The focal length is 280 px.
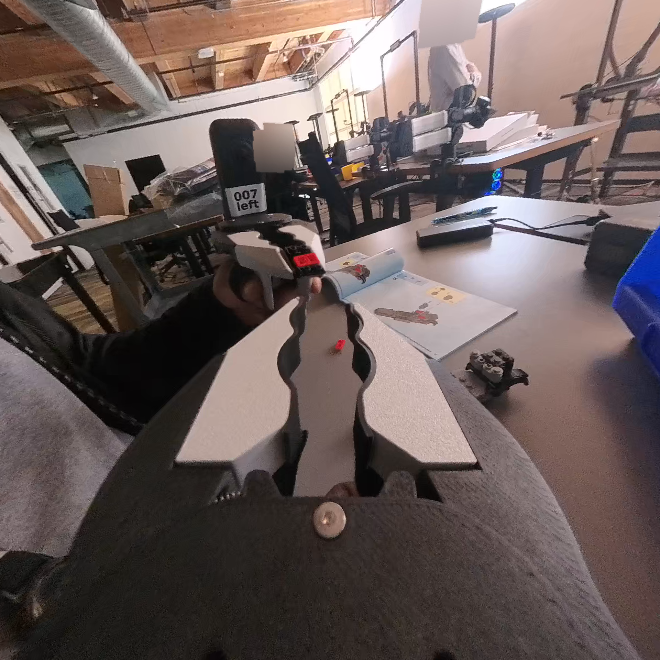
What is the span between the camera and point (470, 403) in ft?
0.26

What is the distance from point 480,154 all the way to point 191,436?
1.67 meters

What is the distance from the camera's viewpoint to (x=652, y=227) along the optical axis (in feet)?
0.94

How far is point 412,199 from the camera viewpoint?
4.58 meters

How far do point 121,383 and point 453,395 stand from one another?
395mm

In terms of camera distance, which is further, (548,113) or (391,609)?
(548,113)

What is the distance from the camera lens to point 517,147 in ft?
4.03

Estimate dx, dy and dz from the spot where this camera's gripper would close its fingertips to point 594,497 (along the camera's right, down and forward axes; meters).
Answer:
(0.157, 0.114, 0.010)

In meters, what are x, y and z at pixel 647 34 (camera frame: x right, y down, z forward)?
(2.700, -2.516, 2.355)

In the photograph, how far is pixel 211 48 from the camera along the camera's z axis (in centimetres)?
441.3

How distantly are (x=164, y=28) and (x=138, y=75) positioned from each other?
780mm

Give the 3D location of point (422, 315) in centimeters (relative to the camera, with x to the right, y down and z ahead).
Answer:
(11.8, -1.9, 35.2)

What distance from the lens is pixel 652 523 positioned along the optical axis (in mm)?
149

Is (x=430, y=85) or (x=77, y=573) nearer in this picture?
(x=77, y=573)

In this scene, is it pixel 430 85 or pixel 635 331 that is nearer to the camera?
pixel 635 331

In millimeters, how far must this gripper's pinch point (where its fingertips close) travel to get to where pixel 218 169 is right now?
198

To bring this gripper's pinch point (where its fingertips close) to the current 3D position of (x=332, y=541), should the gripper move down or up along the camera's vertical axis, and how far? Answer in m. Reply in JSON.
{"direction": "down", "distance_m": 0.052}

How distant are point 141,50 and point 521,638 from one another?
6.42m

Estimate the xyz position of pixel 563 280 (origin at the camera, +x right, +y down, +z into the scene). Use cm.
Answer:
(29.2, -6.2, 34.7)

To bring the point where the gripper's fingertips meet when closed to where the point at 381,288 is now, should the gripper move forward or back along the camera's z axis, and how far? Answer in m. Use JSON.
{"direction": "forward", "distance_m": 0.283}

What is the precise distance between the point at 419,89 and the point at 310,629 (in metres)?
5.42

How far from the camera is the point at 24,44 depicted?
3.64 m

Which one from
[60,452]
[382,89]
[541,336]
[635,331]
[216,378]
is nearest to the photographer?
[216,378]

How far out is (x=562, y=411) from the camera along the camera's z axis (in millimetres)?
210

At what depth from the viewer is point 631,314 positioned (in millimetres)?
223

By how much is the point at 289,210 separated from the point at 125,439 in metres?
3.73

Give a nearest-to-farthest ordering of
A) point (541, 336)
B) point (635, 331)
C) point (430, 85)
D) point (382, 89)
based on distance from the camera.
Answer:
point (635, 331) < point (541, 336) < point (430, 85) < point (382, 89)
